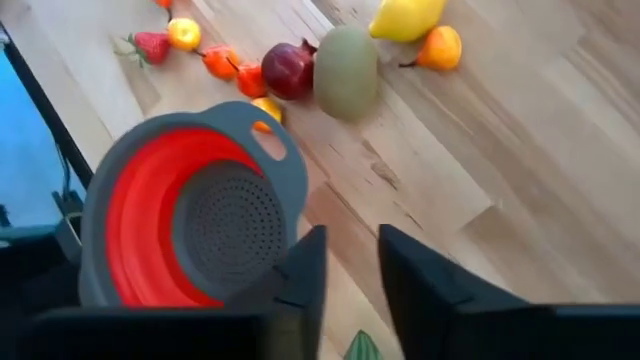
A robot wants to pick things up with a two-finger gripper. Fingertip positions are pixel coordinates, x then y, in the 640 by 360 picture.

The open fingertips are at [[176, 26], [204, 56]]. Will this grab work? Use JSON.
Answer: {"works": true}

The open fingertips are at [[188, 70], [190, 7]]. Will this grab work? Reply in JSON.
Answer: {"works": true}

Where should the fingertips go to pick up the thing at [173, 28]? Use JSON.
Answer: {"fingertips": [[181, 61], [202, 14]]}

